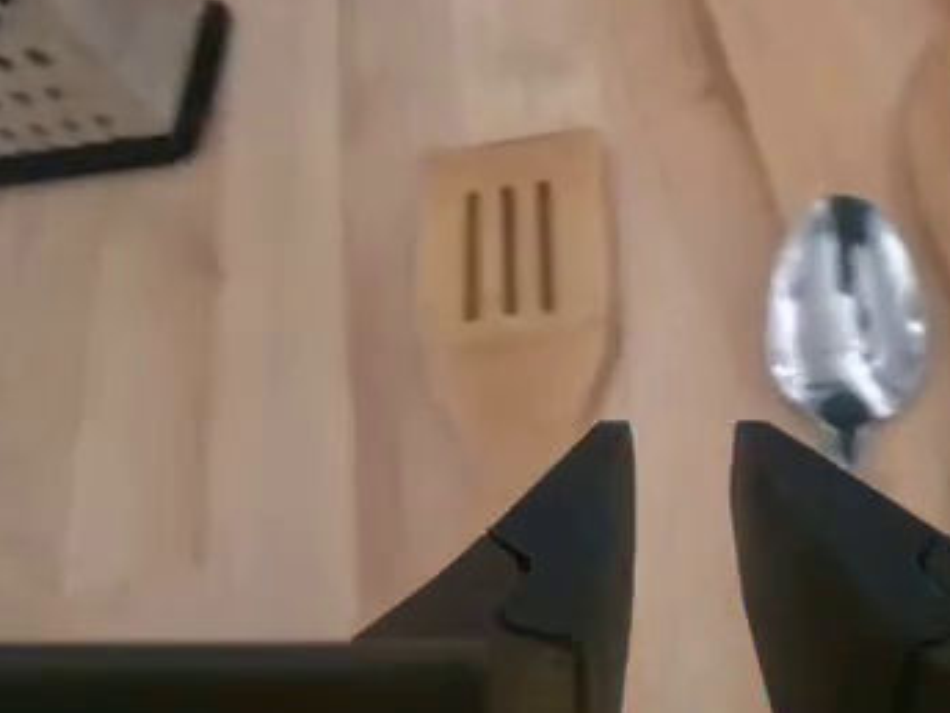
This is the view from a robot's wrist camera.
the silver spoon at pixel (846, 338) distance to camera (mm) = 231
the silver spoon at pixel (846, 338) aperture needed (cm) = 5
